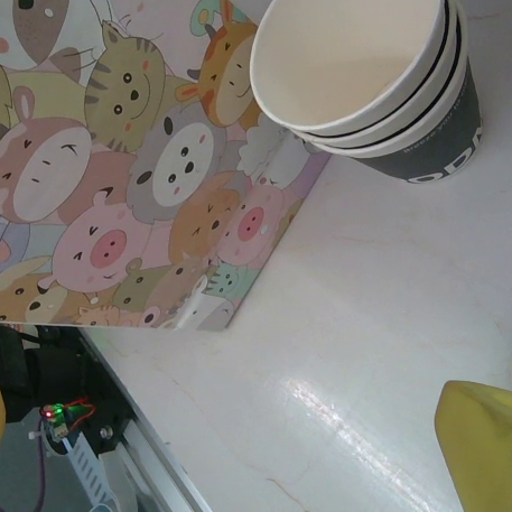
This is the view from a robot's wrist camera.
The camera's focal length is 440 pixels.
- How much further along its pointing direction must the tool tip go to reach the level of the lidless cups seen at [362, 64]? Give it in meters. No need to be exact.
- Looks like 0.19 m.
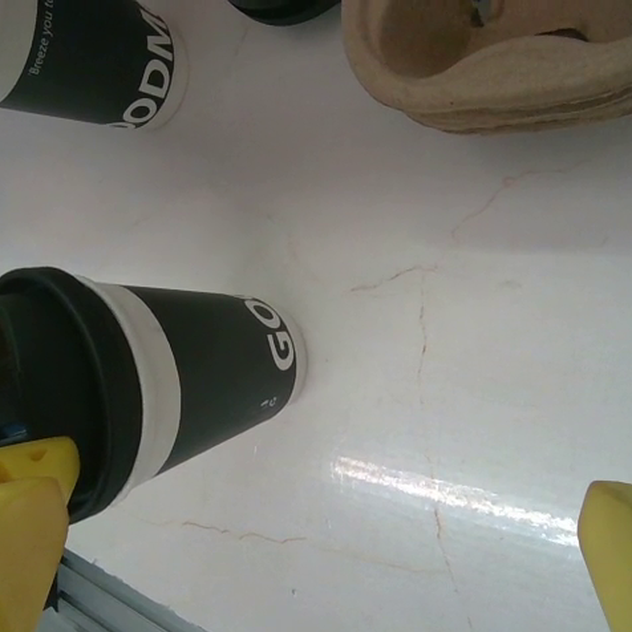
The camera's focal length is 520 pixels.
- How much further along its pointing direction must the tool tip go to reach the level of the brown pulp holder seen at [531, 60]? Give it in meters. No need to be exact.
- Looks like 0.08 m.
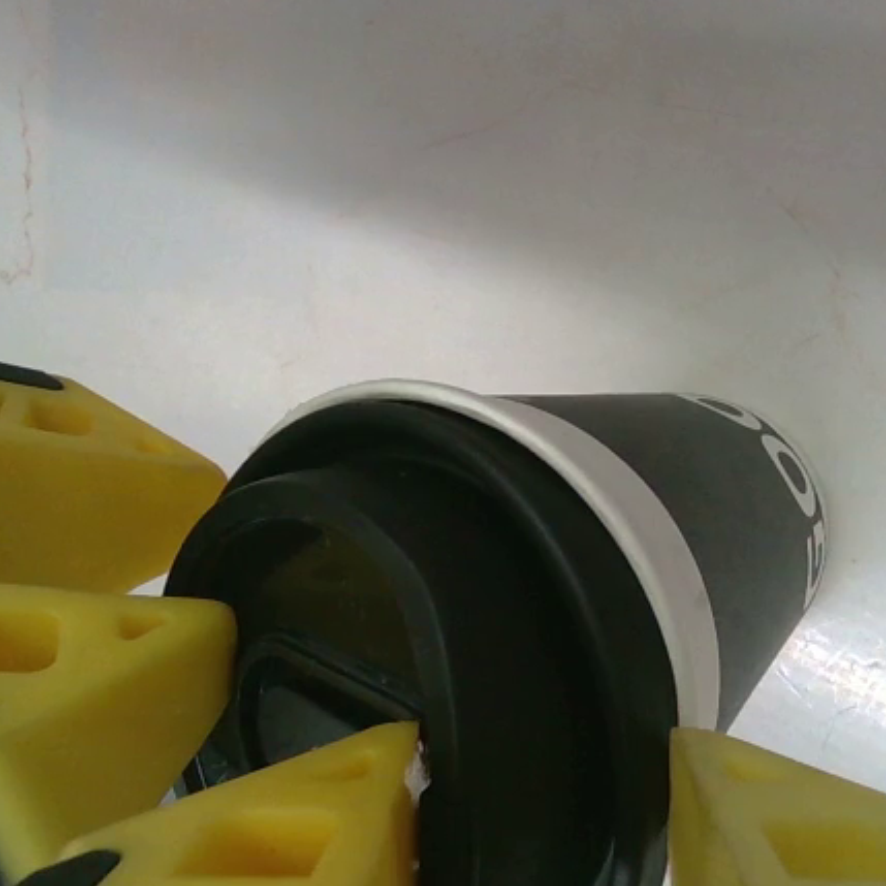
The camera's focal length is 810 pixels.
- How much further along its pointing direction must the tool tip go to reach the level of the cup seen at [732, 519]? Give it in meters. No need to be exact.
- Looks like 0.05 m.
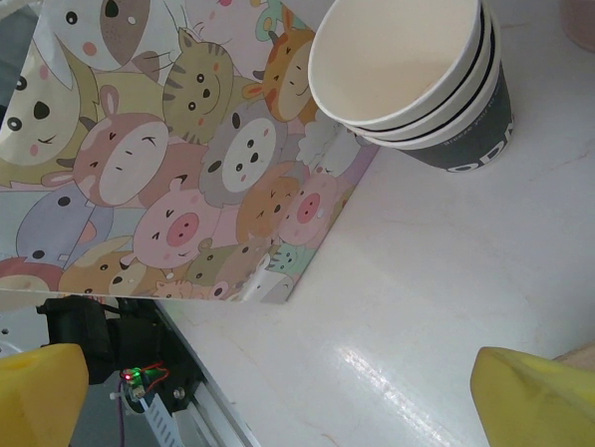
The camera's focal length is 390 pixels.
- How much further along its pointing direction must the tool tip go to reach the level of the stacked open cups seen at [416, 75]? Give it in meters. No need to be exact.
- Looks like 0.19 m.
